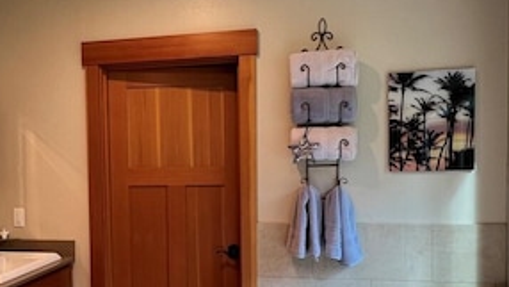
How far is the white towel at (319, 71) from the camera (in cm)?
223.4
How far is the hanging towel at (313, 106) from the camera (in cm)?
225.8
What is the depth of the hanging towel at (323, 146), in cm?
225.6
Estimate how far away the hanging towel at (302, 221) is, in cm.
227.9
